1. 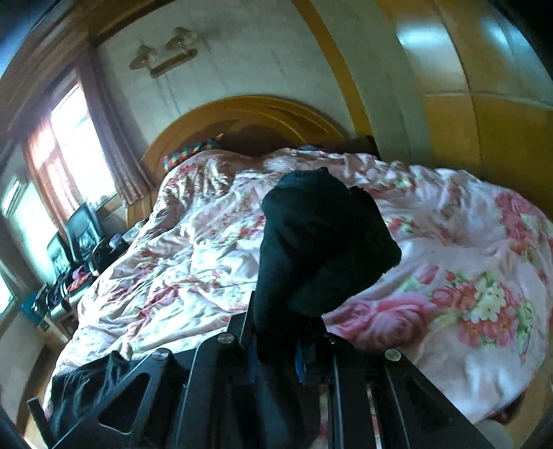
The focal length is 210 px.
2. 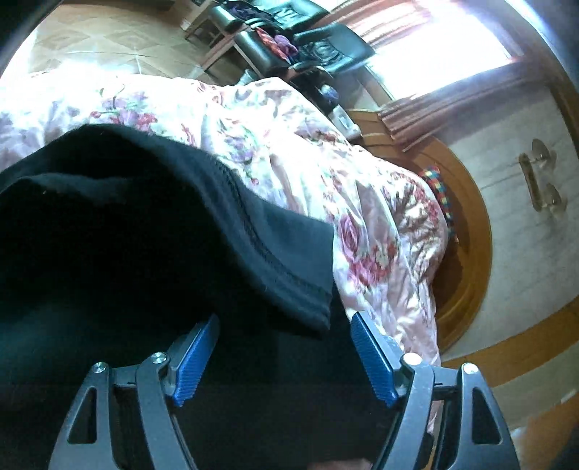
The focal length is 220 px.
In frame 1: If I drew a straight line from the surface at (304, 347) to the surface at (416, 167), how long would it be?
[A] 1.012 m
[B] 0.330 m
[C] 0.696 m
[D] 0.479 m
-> C
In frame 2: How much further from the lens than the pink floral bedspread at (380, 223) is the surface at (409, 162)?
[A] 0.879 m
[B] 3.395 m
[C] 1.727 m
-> A
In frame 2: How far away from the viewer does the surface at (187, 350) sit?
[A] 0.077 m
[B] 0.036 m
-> A
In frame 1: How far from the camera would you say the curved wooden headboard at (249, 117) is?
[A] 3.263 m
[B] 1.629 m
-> B
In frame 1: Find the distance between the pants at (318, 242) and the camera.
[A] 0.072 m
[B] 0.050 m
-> A
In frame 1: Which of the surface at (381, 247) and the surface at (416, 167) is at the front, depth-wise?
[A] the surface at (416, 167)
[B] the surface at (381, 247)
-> B
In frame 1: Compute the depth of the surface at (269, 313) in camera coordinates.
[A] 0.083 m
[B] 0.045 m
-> A
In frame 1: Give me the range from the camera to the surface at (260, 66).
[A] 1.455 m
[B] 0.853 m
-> A
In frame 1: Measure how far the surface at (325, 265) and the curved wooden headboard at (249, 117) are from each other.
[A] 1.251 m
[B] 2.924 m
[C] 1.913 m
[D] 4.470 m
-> C
